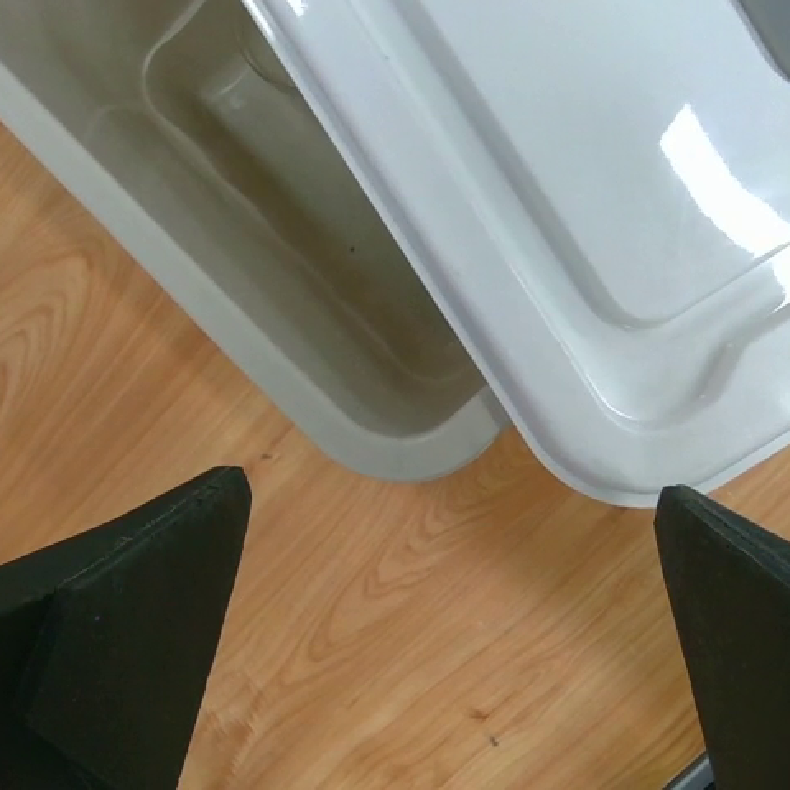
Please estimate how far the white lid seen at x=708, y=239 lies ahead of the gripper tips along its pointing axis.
0.049 metres
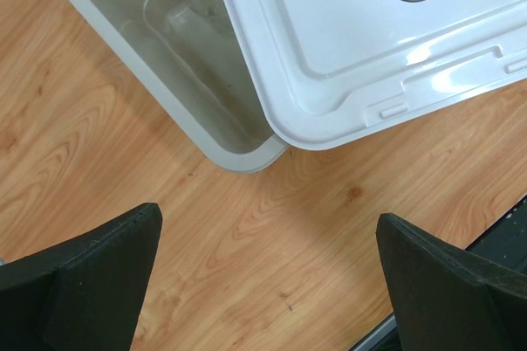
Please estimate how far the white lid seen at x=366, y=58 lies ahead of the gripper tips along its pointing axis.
0.107 metres
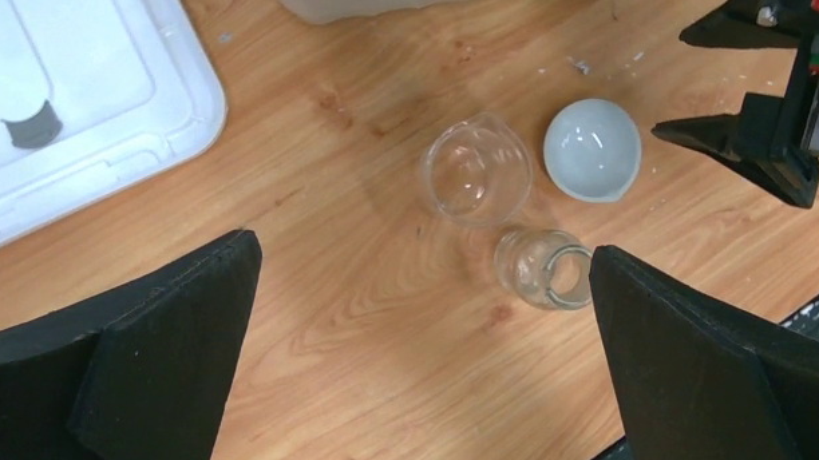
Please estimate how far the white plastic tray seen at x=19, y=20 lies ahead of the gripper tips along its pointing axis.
0.204 metres
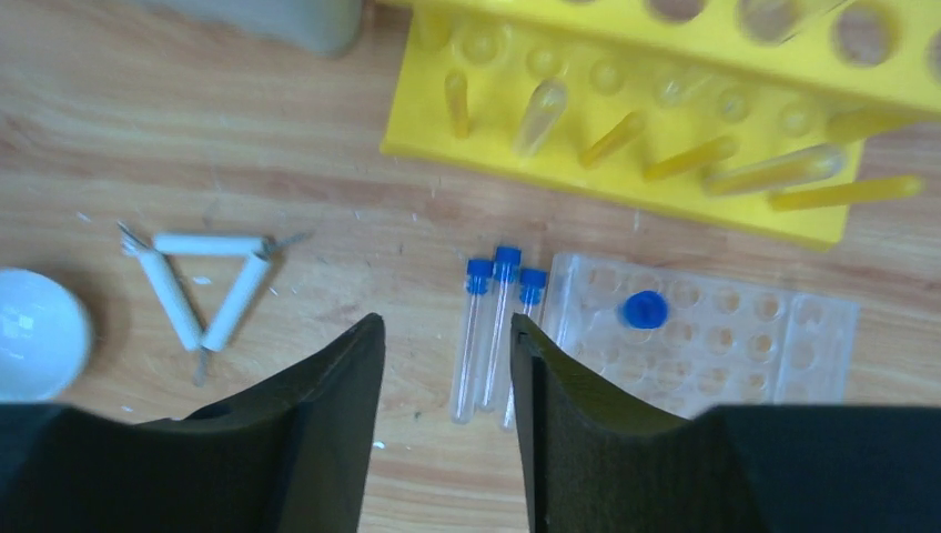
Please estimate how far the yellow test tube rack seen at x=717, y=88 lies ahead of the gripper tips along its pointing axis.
0.133 metres
